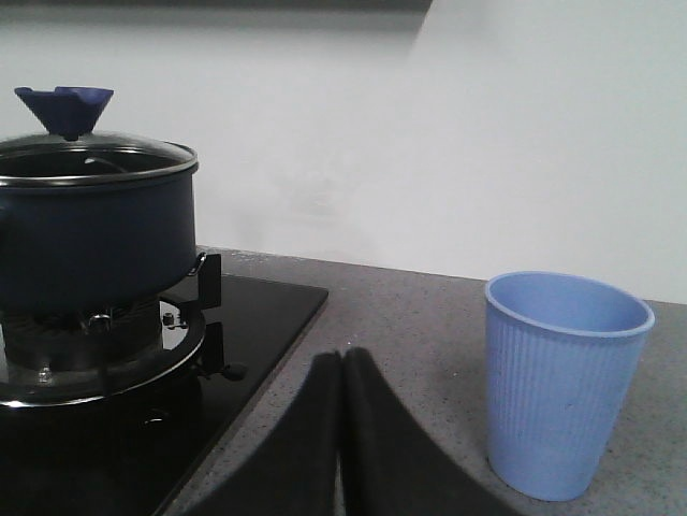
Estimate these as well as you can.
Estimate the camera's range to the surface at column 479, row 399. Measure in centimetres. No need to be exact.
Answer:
Approx. 38 centimetres.
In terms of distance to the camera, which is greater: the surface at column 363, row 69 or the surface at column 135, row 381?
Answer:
The surface at column 363, row 69.
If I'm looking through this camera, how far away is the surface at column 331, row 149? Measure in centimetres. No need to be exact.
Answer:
Approx. 60 centimetres.
